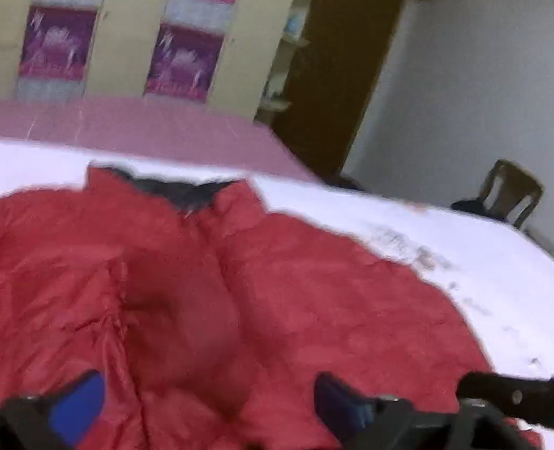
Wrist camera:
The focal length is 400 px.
Operator: Give an estimate of the distance between pixel (288, 335) and pixel (120, 370).
A: 0.11 m
B: 0.07 m
Robot: A
Operator: What is the distance between the camera and pixel (120, 370)?
A: 0.18 m
B: 0.27 m
Robot: A
Operator: Of pixel (75, 109) and pixel (288, 335), which lies nearer to the camera?
A: pixel (288, 335)
B: pixel (75, 109)
Robot: A
Operator: From the camera, how far is pixel (358, 25)?
A: 3.00 m
B: 2.08 m
Robot: A
Operator: Depth of pixel (9, 109) from the viewer?
A: 6.45 m
B: 0.65 m
C: 1.40 m
D: 3.01 m
Robot: C
Operator: Can you estimate how far pixel (383, 193) is from pixel (358, 25)?
A: 0.78 m
B: 1.44 m
Robot: B
